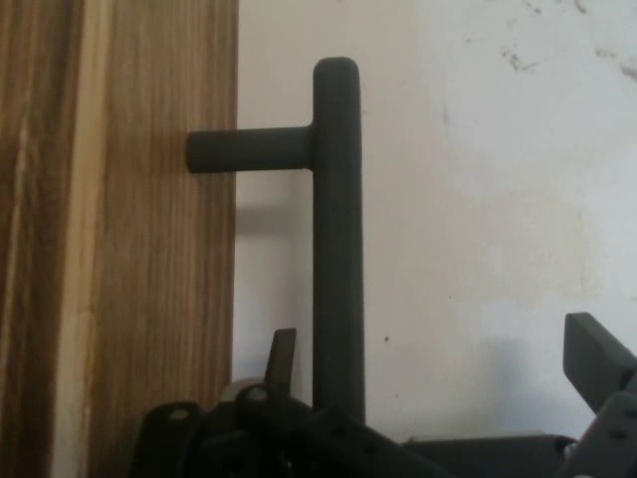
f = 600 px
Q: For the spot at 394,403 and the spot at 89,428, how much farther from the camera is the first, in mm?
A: 107 mm
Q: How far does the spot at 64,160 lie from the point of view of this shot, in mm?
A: 129 mm
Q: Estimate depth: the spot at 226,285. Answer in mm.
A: 238 mm
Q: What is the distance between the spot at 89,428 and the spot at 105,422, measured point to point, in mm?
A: 8 mm
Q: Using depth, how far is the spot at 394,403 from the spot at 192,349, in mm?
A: 86 mm
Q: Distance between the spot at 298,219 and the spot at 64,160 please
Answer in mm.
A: 133 mm
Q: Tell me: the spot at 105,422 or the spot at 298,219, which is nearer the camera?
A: The spot at 105,422
